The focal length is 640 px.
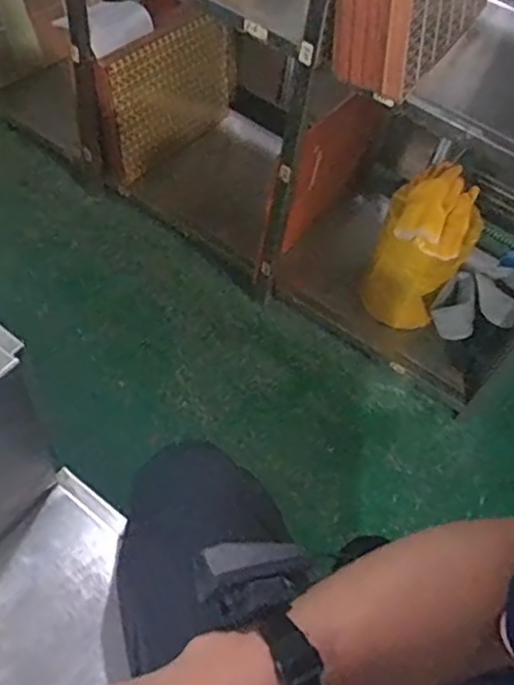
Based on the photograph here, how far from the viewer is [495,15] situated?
1.295 metres

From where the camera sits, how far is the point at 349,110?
164.5cm

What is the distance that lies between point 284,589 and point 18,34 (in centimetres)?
203.2

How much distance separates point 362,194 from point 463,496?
0.856 m

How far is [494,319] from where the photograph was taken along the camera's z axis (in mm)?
1459

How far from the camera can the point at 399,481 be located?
1.515 metres

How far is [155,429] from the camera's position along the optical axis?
1503 millimetres

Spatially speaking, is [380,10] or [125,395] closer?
[380,10]

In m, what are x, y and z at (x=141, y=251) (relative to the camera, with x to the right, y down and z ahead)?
(-0.324, -0.257, 1.784)

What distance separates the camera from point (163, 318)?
5.506 ft

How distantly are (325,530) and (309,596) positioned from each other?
1078 mm

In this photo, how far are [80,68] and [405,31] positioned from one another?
898 mm

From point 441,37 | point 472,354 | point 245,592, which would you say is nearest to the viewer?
point 245,592

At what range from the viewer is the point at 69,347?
1.608 m

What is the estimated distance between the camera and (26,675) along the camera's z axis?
0.653 meters

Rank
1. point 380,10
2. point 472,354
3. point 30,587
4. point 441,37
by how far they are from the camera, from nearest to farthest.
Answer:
point 30,587, point 380,10, point 441,37, point 472,354

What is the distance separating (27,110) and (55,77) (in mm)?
164

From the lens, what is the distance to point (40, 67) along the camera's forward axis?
2022 mm

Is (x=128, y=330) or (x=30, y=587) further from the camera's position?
(x=128, y=330)

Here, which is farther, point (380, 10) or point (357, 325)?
point (357, 325)

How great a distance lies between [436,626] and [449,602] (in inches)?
0.67

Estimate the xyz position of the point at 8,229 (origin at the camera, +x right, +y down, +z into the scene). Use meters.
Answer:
(-0.679, -0.310, 1.749)

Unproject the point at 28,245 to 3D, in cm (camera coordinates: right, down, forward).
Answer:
(-62.0, -26.6, 174.2)
